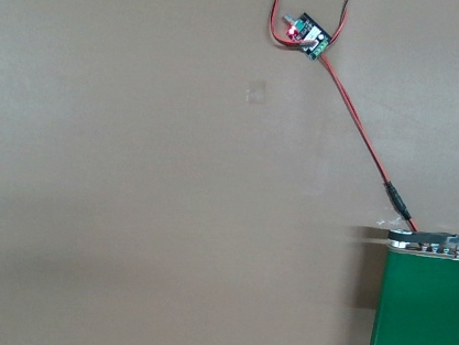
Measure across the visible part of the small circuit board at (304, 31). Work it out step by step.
Real size: about 6.4 cm
Edge pixels: (287, 14), (323, 50)
Size in the image = sqrt((323 - 287)^2 + (50 - 14)^2) = 51 px
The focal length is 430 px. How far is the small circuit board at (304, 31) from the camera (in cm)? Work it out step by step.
Distance = focal length * real size / size in the image = 430 * 6.4 / 51 = 54.0 cm
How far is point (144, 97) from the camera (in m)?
0.552
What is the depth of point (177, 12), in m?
0.535
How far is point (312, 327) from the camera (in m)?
0.613
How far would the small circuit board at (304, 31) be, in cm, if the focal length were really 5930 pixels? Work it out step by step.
Distance = focal length * real size / size in the image = 5930 * 6.4 / 51 = 744.2 cm
